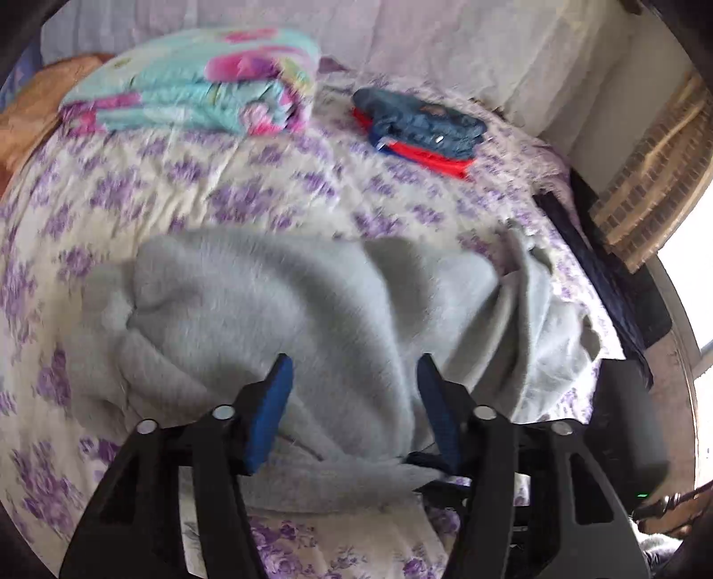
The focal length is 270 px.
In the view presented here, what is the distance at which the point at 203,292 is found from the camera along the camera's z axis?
0.425 feet

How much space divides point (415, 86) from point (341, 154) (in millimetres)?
453

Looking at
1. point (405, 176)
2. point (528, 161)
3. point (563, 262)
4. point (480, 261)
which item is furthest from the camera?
point (528, 161)

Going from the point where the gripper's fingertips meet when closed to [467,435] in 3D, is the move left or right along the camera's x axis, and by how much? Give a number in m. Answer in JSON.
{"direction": "right", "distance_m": 0.033}

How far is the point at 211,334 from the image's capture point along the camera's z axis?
12.5cm

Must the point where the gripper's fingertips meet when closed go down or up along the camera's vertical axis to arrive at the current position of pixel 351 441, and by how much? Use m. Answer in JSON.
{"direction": "down", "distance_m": 0.051}

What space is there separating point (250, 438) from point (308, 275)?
0.11 meters

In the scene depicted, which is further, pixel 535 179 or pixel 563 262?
pixel 535 179

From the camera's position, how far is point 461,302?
233mm

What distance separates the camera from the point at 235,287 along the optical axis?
0.471ft

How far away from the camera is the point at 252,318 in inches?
5.67

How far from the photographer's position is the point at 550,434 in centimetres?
5.9

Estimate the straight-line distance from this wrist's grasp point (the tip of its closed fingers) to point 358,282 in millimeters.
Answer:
62

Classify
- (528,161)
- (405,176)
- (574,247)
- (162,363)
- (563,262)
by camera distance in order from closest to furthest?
(162,363) < (405,176) < (563,262) < (574,247) < (528,161)

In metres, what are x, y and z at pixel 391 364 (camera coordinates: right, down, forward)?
(0.023, 0.045, 0.168)

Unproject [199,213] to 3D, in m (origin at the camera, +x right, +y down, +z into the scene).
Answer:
(-0.148, -0.075, 0.224)

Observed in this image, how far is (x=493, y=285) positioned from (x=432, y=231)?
11.9 cm

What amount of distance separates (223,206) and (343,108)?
1.445 feet

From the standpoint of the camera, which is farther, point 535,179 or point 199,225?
point 535,179

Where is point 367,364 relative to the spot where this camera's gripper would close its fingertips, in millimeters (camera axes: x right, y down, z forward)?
(8, 9, 31)

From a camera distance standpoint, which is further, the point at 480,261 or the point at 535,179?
the point at 535,179

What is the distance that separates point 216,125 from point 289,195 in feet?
0.61

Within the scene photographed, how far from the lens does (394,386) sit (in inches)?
6.45

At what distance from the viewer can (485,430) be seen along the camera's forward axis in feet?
0.21

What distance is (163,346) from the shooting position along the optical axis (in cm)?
10.9

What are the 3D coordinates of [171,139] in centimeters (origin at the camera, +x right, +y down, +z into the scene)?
(-24.3, -20.4, 26.2)

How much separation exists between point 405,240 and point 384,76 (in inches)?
25.72
